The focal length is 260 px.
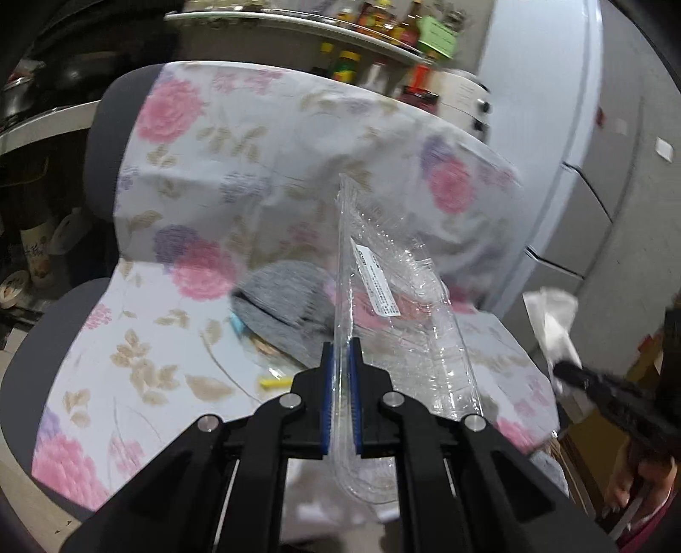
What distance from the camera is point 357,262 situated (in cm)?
18.8

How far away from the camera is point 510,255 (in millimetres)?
618

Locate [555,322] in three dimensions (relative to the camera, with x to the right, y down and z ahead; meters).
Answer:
(0.181, 0.030, 0.164)

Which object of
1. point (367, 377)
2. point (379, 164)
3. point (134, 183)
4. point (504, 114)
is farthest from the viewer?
point (504, 114)

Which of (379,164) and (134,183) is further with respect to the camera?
(379,164)

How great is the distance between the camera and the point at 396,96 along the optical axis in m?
0.58

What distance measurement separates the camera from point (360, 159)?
35.7 centimetres

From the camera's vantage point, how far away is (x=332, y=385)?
0.09m

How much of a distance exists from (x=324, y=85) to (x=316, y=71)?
439mm

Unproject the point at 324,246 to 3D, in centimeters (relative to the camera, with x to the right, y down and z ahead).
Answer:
(-2.5, -6.4, 42.0)

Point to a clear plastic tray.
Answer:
[396,297]

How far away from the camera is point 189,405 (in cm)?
20.3

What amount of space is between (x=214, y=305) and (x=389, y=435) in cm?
32.9

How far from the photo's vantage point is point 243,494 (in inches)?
1.59

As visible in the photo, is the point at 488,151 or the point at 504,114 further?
the point at 504,114

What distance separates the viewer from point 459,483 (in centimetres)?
5.2

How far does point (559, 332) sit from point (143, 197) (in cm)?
49.8

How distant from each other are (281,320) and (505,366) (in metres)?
0.38
